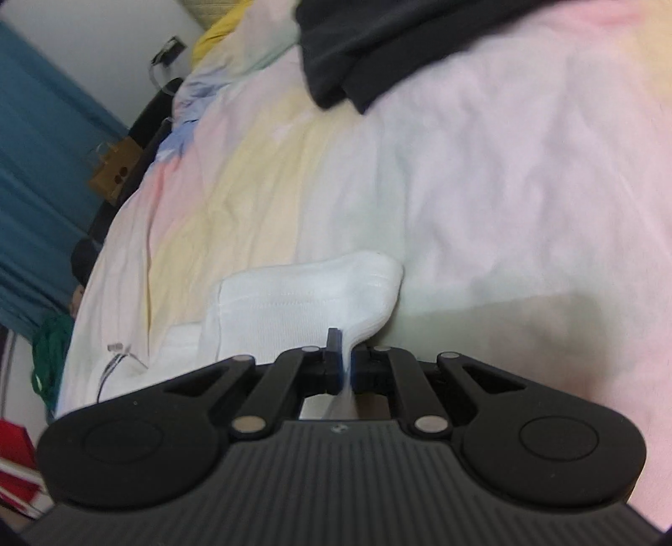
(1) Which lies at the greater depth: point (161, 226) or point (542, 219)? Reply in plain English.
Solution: Point (161, 226) is deeper.
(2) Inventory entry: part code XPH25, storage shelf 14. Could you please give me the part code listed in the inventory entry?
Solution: The part code listed is XPH25.
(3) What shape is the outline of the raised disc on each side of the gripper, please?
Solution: Round, like a circle.
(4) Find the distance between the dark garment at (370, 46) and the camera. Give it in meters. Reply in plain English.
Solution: About 0.240 m.
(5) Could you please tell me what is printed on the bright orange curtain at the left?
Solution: The curtain at the left is actually blue, and no print is visible on it.
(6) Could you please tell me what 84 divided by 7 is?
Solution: 84 divided by 7 is 12.
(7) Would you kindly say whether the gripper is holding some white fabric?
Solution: Yes, it is.
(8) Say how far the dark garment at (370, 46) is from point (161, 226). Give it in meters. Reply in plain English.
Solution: approx 0.351 m
